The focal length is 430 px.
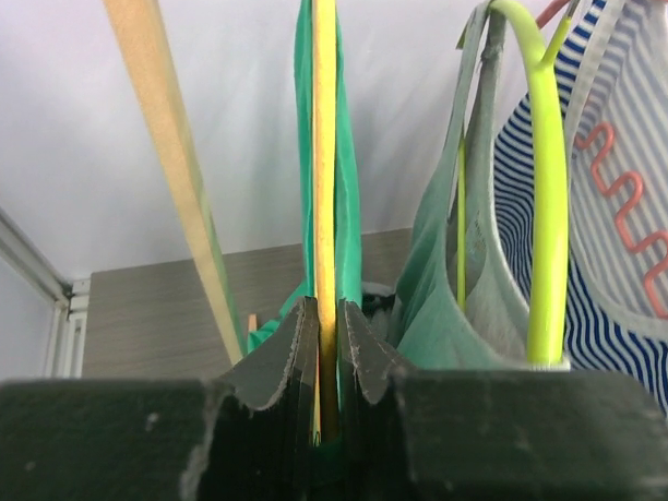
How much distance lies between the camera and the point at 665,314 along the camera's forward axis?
244mm

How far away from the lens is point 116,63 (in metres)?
0.435

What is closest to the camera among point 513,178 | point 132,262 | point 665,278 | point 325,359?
point 325,359

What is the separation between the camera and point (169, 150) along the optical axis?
196 millimetres

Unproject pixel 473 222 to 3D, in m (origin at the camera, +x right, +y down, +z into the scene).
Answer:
(0.090, -0.018, 0.278)

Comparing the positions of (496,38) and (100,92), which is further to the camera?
(100,92)

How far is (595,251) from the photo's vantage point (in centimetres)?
30.5

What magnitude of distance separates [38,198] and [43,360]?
0.240 m

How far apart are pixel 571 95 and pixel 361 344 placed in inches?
12.42

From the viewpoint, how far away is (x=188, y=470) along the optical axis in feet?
0.096

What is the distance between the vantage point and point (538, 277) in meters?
0.148

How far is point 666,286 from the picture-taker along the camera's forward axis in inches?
9.65

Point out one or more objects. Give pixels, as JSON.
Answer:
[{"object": "green fabric", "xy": [347, 209]}, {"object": "yellow hanger", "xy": [325, 154]}]

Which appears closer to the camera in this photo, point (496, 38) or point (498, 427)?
point (498, 427)

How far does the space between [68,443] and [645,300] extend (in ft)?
1.019

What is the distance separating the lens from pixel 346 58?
1.582ft

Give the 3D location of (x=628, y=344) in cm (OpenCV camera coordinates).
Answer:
(18.6, 5.9, 26.7)

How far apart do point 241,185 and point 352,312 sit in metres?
0.520
